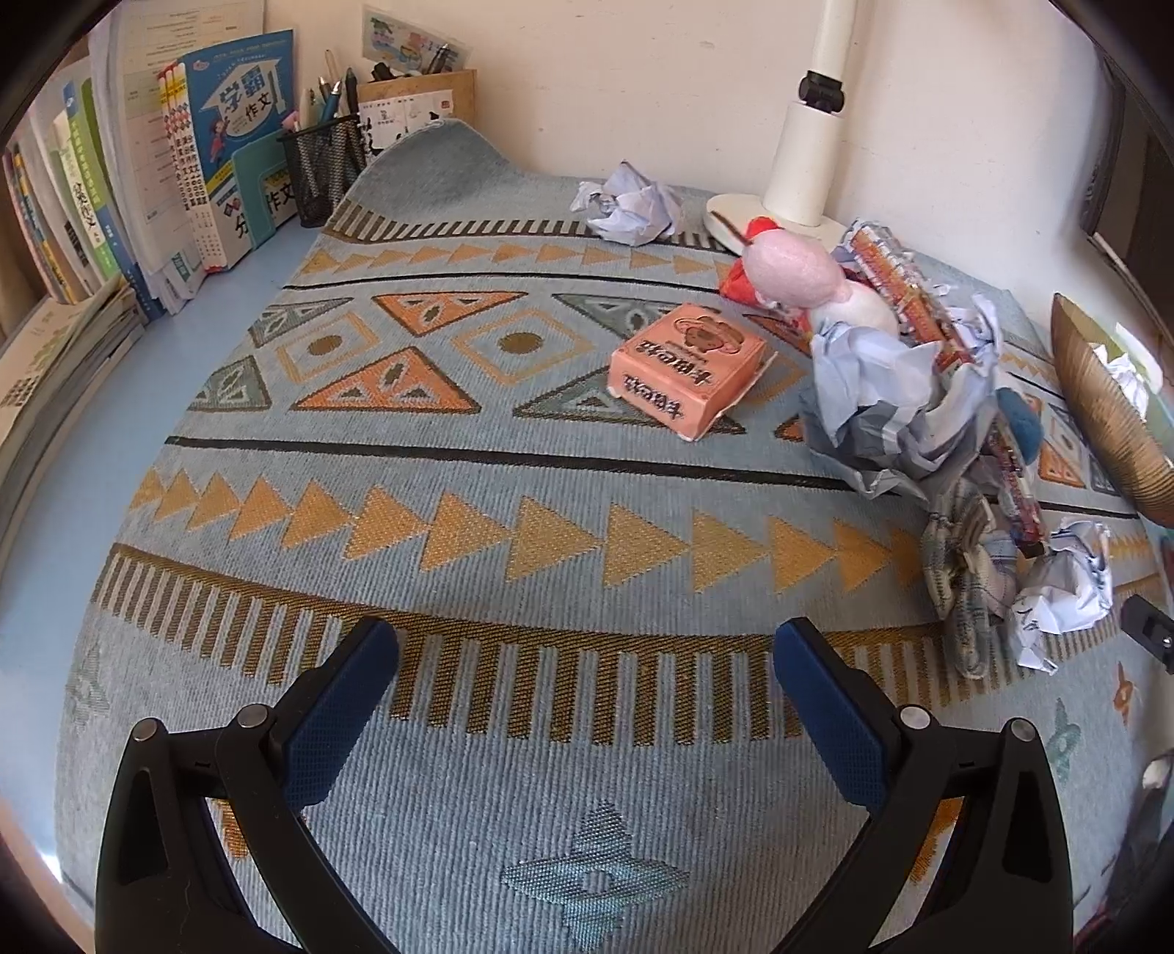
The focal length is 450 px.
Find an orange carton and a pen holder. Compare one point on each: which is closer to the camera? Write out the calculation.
Orange carton: pixel (690, 365), depth ≈ 15.2 cm
Pen holder: pixel (323, 157), depth ≈ 25.3 cm
Compare the depths: 15.2 < 25.3
Closer: orange carton
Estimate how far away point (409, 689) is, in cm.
10.5
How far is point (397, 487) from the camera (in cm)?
14.2
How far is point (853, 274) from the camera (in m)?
0.17
